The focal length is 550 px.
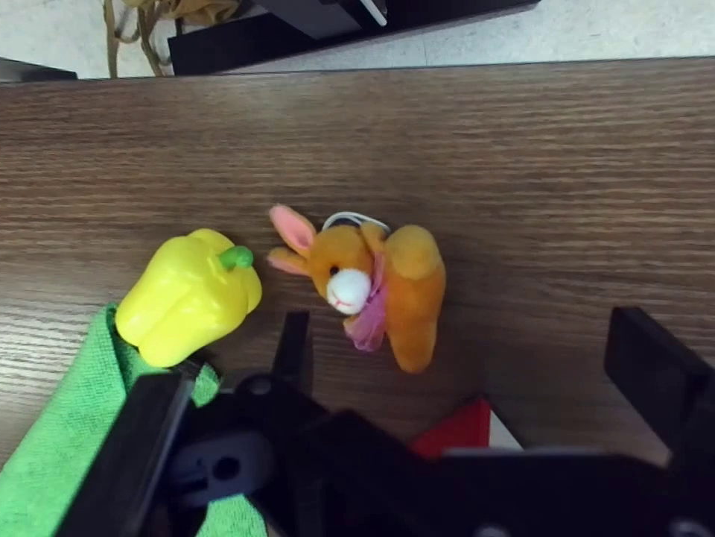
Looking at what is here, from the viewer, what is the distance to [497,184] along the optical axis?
0.736 ft

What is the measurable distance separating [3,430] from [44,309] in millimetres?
85

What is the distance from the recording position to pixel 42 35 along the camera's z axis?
1.008 meters

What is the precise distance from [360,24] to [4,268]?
648mm

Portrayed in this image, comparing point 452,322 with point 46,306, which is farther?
point 46,306

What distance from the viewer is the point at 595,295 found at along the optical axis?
8.84 inches

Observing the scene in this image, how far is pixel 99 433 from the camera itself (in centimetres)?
29.2

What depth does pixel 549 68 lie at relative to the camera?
0.213 meters

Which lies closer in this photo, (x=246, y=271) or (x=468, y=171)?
(x=468, y=171)

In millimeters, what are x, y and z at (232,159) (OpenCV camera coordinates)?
(-57, -49, 249)

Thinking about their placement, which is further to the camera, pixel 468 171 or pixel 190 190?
pixel 190 190

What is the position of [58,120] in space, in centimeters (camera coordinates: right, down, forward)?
(-14.2, -7.0, 26.4)

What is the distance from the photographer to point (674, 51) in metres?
0.763

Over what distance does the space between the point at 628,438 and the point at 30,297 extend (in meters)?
0.300

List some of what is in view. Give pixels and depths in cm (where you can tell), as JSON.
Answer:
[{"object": "yellow pepper", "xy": [184, 298], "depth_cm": 23.1}, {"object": "brown doll", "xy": [417, 306]}, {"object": "folded green cloth", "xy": [43, 463], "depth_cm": 30.5}]

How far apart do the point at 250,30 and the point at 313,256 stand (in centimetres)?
78.4

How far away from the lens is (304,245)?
0.785 feet

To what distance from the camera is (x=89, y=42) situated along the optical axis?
0.988m
